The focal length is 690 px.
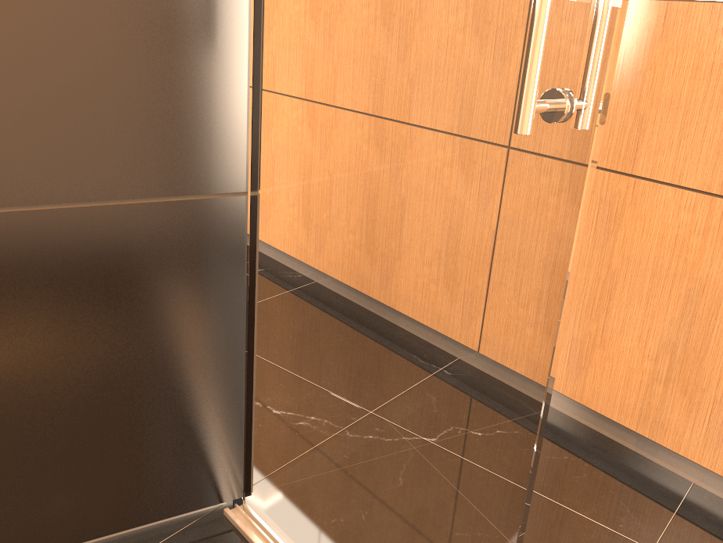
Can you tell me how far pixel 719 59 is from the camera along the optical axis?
193cm

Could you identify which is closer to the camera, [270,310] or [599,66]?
[599,66]

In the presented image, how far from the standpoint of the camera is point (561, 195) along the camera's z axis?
3.23 ft

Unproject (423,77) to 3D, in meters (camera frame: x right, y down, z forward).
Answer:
(0.10, -0.32, 1.15)

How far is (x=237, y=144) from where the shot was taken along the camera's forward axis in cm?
159

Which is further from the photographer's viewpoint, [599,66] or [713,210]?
[713,210]

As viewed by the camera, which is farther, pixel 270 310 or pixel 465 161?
pixel 270 310

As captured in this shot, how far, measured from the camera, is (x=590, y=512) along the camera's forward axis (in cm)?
209

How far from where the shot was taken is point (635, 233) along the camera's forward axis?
221 centimetres

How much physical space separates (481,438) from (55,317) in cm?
95

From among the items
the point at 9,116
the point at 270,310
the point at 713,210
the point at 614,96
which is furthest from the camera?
the point at 614,96

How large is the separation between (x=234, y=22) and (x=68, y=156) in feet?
1.48

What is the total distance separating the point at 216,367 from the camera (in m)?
1.76

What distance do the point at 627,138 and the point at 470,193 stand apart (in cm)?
128

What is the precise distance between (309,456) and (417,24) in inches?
39.2

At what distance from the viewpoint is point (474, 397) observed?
1.19 meters

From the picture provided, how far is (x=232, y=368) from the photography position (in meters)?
1.79

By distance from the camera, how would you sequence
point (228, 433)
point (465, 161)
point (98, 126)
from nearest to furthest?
point (465, 161) < point (98, 126) < point (228, 433)

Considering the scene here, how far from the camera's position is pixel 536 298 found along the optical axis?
1050 millimetres

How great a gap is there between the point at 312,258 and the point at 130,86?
52 centimetres

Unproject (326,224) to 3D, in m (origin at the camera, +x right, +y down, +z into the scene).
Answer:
(-0.07, -0.10, 1.42)

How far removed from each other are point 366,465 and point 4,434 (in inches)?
32.2

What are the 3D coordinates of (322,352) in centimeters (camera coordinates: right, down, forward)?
(-9, 18, 151)
